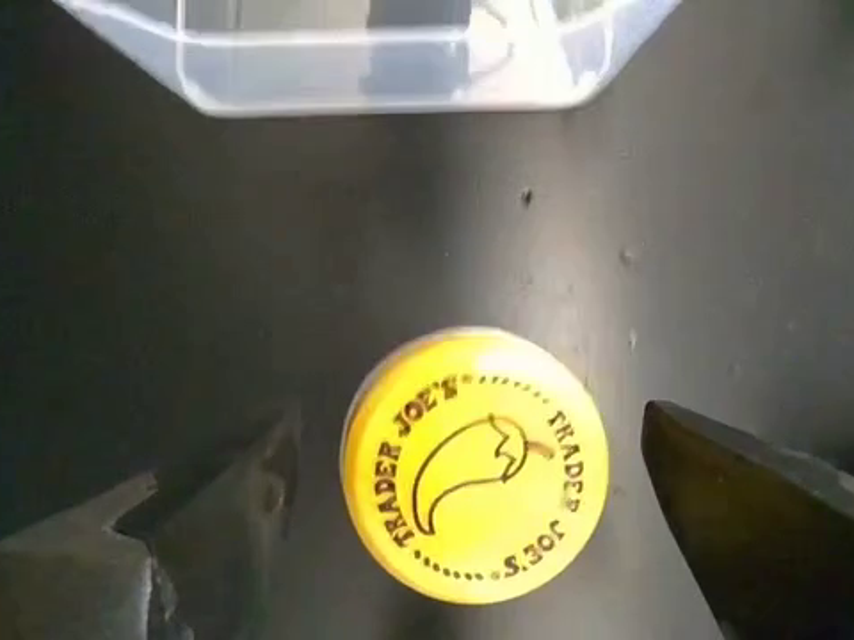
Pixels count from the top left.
Measured across, the yellow lid at [475, 445] comes to five centimetres.
Ranking the white plastic bin at [255, 56] and the yellow lid at [475, 445] by depth, the farther comes out as the white plastic bin.
